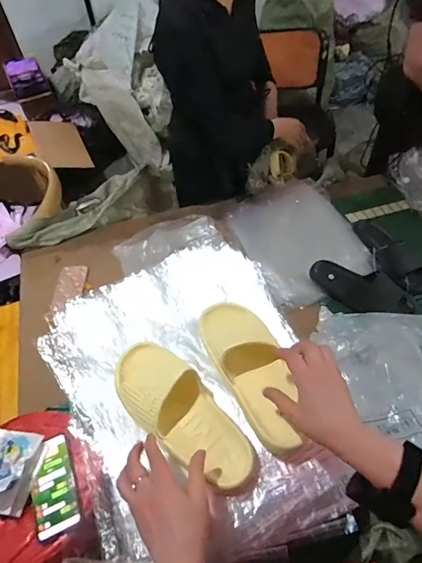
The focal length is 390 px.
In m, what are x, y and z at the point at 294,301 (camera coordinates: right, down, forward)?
(0.233, 0.056, 1.072)

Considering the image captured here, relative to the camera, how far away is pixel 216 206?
1.358 m

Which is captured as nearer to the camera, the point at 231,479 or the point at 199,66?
the point at 231,479

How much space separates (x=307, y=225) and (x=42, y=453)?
92.2 centimetres

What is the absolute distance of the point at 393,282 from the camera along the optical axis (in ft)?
3.509

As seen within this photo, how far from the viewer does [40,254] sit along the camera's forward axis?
3.969 feet

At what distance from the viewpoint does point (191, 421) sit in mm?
561

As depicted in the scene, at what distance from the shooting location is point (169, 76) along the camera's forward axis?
3.692ft

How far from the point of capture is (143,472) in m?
0.463

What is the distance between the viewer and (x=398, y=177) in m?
1.384

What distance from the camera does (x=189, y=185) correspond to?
54.21 inches

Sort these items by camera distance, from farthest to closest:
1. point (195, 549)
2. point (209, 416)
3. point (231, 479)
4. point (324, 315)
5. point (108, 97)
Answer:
1. point (108, 97)
2. point (324, 315)
3. point (209, 416)
4. point (231, 479)
5. point (195, 549)

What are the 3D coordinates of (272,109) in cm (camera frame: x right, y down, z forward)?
(21.9, -61.0, 137.0)

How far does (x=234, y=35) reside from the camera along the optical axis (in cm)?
105.9

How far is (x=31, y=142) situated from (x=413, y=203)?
221.9 centimetres

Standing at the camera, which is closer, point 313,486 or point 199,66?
point 313,486

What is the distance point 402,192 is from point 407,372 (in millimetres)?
763

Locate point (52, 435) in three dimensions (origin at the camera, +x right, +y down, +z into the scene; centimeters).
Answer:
(-30.3, 29.5, 74.0)

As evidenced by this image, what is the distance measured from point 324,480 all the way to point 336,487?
4.6 cm

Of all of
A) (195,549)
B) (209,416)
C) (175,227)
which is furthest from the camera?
(175,227)

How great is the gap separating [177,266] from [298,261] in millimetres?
540

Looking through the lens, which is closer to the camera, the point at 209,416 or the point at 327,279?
the point at 209,416

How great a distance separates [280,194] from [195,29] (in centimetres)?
55.1
